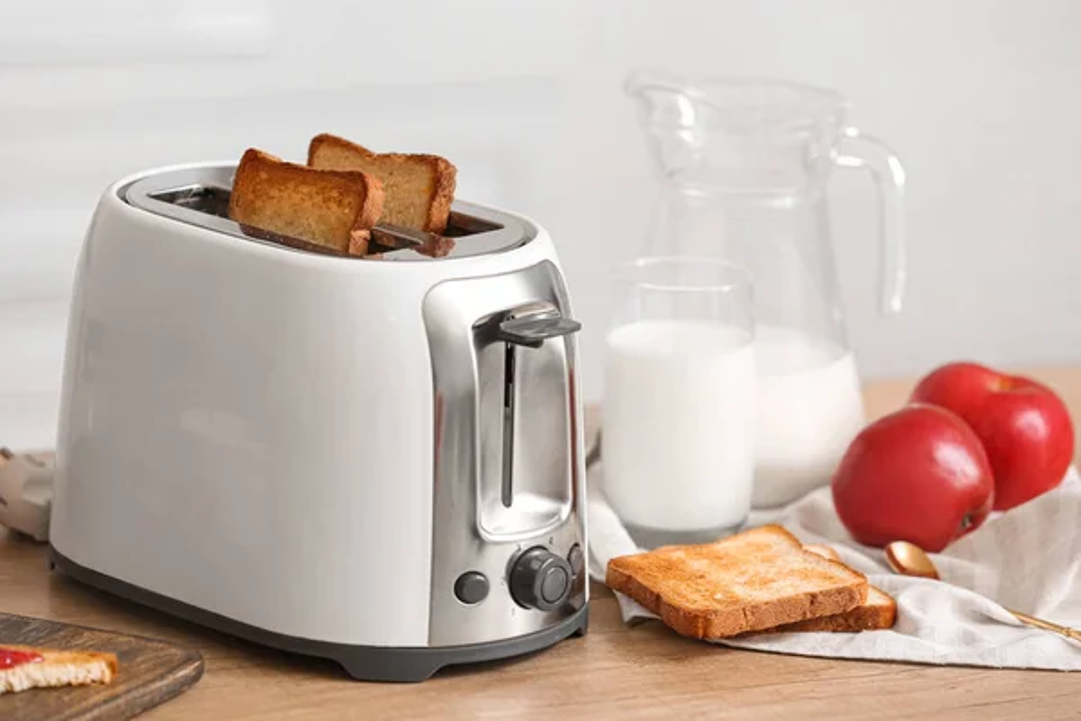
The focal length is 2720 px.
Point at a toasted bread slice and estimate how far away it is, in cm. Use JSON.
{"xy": [737, 584], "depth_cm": 120.2}
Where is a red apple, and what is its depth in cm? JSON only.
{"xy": [1008, 426], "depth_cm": 134.9}
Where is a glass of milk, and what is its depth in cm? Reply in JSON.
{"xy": [681, 401], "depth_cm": 127.5}
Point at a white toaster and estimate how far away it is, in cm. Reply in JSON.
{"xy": [325, 431], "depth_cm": 110.9}
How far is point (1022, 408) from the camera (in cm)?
135.2
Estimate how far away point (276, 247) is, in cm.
112.1
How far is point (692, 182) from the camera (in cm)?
135.4
